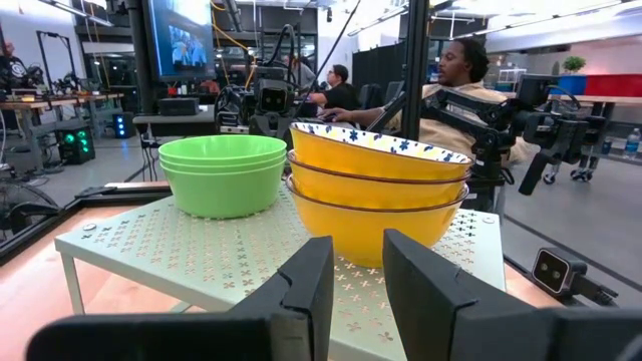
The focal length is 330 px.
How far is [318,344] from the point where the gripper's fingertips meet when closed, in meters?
0.043

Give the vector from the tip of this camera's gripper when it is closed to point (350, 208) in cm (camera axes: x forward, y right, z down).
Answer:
(7.9, 0.5, -0.5)

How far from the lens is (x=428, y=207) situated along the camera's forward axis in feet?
0.623

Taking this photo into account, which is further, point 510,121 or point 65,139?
point 65,139

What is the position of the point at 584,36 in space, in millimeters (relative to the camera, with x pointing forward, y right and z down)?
(4131, 3354, -1896)

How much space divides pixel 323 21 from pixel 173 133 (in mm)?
4492

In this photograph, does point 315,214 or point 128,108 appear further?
point 128,108

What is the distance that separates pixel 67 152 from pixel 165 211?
468.9 centimetres

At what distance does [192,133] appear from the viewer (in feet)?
3.432

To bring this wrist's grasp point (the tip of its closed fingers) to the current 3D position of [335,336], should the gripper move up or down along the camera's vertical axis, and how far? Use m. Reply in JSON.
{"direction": "down", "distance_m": 0.052}

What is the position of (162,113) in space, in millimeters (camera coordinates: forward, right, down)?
(1020, -511, -221)

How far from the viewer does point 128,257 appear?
0.223 metres

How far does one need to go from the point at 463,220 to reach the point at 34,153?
4.657 meters

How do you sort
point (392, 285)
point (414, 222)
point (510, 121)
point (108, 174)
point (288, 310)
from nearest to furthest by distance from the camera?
1. point (288, 310)
2. point (392, 285)
3. point (414, 222)
4. point (510, 121)
5. point (108, 174)

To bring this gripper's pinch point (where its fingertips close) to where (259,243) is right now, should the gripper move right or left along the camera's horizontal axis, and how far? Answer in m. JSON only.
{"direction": "left", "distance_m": 0.059}

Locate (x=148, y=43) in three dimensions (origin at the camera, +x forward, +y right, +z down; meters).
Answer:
(0.926, -0.503, -0.404)

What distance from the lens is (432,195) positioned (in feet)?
0.612

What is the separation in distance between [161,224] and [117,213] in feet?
1.481

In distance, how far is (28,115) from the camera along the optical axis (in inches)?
140.48

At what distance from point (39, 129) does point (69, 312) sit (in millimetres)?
4489

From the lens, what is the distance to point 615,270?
6.183ft

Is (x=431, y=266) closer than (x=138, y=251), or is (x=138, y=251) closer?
(x=431, y=266)

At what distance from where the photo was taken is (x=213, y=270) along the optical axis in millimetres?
208

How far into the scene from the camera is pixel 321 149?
194 mm

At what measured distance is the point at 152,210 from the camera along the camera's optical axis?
12.14 inches

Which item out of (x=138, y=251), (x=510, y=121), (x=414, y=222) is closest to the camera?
(x=414, y=222)

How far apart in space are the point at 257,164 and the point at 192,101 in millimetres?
889
